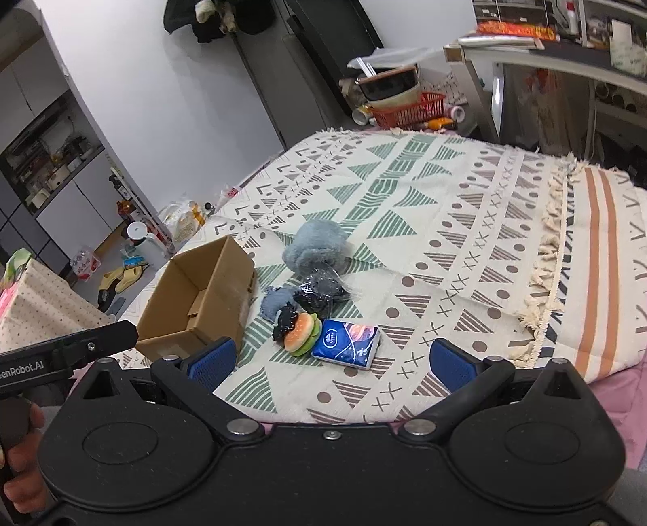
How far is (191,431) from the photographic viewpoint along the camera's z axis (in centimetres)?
5.0

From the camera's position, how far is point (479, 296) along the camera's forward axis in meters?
0.358

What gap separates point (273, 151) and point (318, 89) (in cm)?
109.0

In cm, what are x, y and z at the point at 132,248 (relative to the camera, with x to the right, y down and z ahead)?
(-133.6, -11.8, 169.3)

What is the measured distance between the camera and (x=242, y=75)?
153.0 cm

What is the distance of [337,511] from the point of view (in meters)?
0.036

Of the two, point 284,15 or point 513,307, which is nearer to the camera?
point 513,307

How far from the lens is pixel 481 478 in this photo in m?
0.038

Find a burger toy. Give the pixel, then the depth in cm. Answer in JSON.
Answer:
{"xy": [301, 334], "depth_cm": 36.6}

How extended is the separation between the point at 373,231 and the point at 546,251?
28.2cm

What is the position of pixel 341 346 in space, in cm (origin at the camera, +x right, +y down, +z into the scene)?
(1.1, 9.7, 35.8)

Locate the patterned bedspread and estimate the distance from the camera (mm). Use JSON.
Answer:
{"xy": [445, 211], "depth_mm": 480}

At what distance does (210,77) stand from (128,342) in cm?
177.6

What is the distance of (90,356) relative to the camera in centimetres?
12.9

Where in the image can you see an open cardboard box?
[202,300]

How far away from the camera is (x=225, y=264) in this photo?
45.5cm

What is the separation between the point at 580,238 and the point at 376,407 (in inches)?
15.18

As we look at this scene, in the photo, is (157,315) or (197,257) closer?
(157,315)

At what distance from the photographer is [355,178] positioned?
25.56 inches

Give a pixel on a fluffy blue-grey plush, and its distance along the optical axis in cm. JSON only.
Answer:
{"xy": [318, 247], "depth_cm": 42.4}

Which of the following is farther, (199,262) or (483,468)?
(199,262)

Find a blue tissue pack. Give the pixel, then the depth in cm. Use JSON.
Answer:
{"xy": [348, 343], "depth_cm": 35.8}
